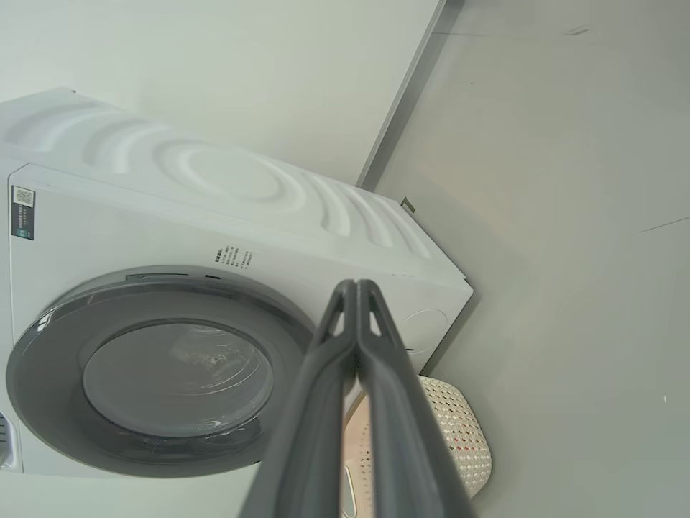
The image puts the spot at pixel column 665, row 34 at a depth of 0.416 meters.
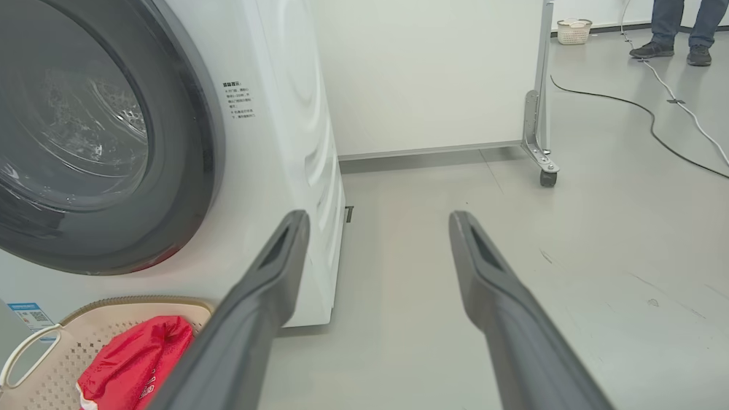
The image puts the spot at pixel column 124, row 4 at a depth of 0.321 meters.
